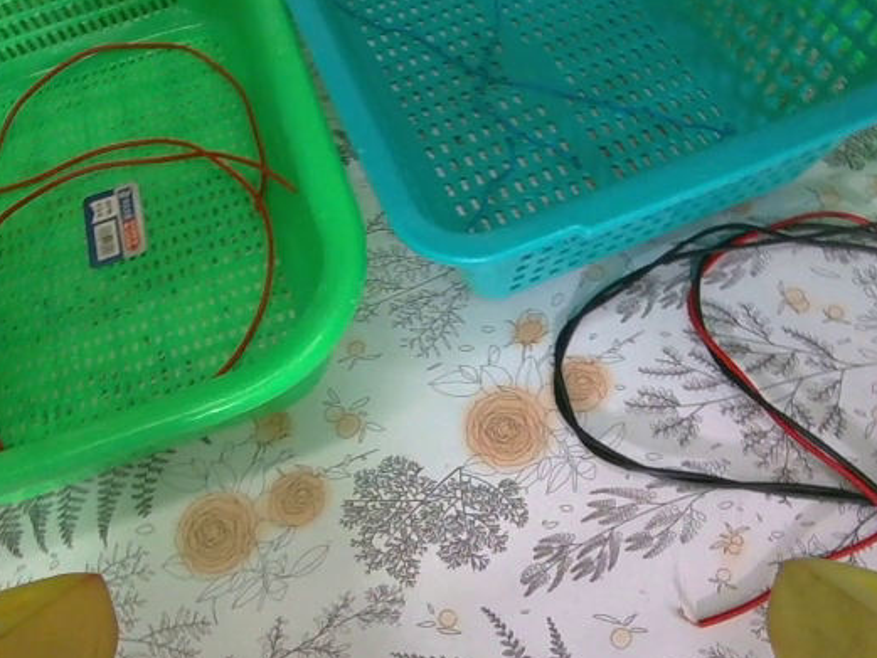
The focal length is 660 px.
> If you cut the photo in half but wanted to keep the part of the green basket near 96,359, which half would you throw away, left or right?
Right
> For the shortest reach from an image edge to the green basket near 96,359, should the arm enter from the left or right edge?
Left
